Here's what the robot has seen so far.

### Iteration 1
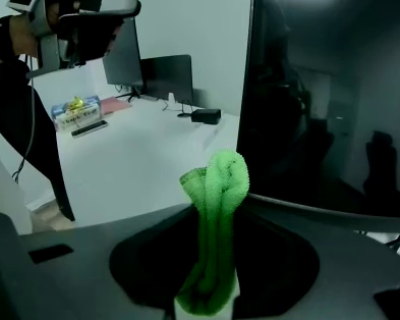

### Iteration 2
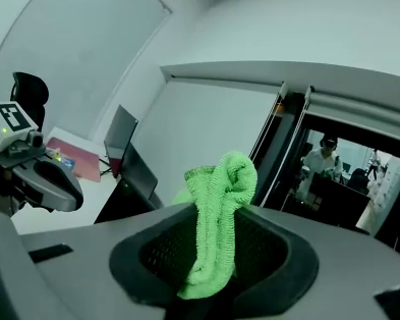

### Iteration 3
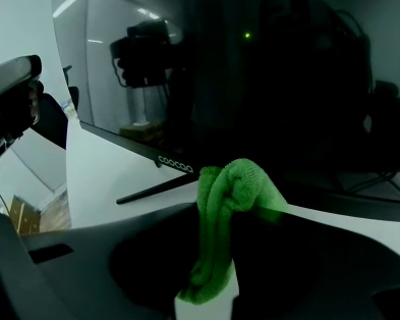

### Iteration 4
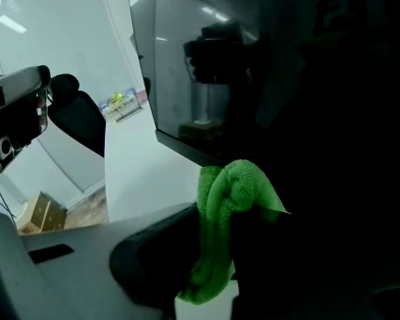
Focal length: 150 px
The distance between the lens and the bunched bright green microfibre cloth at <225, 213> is 3.7 inches.
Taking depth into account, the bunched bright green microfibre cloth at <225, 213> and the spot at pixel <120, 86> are 68.3 inches apart.
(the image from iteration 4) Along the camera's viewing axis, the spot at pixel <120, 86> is 55.3 inches out.
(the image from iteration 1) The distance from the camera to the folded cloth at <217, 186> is 3.9 inches.
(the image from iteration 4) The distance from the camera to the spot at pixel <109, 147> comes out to 22.4 inches.
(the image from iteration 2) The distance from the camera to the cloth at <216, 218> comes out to 4.1 inches.
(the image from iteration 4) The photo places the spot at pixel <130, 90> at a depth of 30.6 inches.
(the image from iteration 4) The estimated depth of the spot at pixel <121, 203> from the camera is 13.6 inches.
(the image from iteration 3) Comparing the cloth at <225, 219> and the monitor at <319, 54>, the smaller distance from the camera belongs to the monitor.
